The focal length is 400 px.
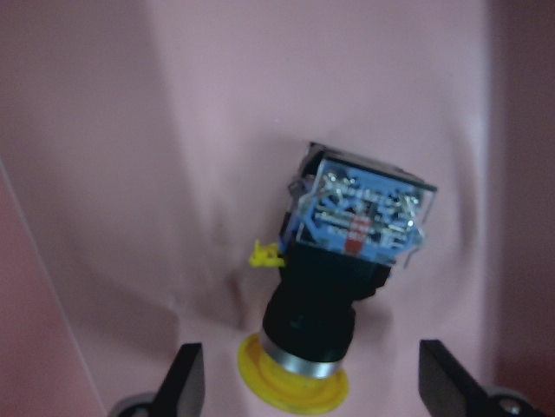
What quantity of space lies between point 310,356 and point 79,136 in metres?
0.097

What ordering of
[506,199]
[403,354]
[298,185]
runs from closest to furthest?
[298,185] → [506,199] → [403,354]

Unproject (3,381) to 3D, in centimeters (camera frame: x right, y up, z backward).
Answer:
(-8.1, -5.0, -11.7)

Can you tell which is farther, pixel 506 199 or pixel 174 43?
pixel 506 199

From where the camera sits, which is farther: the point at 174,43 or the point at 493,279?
the point at 493,279

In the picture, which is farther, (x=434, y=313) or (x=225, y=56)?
(x=434, y=313)

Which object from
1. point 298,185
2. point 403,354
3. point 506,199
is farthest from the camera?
point 403,354

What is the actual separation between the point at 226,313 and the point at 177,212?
0.043 metres

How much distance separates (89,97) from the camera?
121 mm

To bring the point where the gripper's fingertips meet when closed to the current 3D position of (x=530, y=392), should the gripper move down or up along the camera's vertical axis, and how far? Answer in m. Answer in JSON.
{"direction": "down", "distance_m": 0.020}

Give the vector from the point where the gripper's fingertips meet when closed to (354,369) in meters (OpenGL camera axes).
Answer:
(0.018, -0.006, -0.002)

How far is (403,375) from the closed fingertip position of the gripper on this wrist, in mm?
40

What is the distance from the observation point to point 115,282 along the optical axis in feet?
0.465

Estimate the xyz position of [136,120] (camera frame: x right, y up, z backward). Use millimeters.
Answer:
(-44, 28, -124)

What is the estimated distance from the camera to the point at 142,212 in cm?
13.4

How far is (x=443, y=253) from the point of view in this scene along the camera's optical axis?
0.146 meters

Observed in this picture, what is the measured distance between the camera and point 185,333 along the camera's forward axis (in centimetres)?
15.1

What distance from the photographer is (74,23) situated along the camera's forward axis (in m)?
0.114

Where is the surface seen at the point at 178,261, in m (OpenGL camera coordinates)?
(-0.035, -0.018, -0.141)

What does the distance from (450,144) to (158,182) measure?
9.6 centimetres

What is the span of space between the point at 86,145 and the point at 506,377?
0.184 meters

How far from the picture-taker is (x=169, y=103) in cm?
12.3

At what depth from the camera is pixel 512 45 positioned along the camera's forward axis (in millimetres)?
123

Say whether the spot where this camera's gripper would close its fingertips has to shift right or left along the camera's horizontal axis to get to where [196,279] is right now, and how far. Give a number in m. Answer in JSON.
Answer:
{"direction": "left", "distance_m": 0.042}

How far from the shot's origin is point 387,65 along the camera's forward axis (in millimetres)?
123

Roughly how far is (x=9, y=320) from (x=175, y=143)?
7.4 centimetres

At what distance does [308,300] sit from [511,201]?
81mm
